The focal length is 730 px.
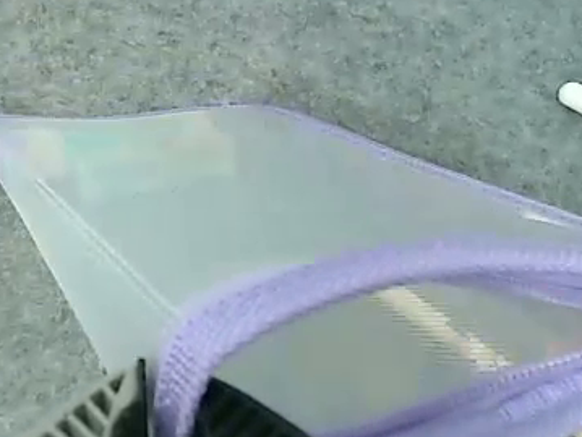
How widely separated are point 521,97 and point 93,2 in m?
0.205

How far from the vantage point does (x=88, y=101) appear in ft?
1.018

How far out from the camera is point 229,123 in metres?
0.316

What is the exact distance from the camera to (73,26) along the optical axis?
12.50 inches

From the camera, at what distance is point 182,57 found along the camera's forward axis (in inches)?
12.89

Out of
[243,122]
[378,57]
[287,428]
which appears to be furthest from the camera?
[378,57]

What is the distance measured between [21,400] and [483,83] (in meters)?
0.254

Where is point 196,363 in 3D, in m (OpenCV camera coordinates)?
(-0.014, 0.022, 0.111)

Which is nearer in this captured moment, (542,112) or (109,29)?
(109,29)

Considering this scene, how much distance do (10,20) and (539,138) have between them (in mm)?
248

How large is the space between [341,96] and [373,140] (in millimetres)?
25

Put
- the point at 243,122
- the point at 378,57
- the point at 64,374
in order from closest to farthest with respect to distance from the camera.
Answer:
the point at 64,374, the point at 243,122, the point at 378,57

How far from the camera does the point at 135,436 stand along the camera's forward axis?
0.114m

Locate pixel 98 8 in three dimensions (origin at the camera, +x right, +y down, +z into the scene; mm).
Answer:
(-85, -93, 323)

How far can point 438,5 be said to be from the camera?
0.370 meters

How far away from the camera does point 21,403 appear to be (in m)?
0.270

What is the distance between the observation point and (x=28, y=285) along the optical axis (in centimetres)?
28.3

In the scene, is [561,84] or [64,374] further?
[561,84]

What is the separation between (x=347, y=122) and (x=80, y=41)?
12.4 centimetres

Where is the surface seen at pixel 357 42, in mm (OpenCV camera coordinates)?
(30, -82, 353)

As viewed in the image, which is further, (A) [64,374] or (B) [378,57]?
(B) [378,57]

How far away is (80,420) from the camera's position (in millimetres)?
108
